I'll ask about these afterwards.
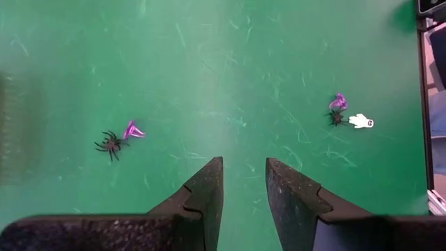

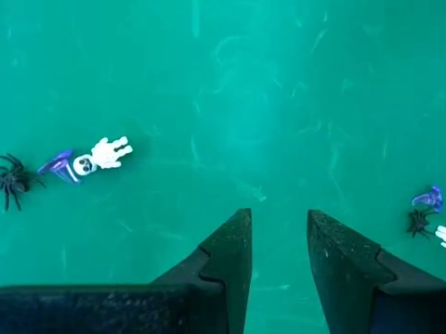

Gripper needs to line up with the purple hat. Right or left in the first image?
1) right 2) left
2
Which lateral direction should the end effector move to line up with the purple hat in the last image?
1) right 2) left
1
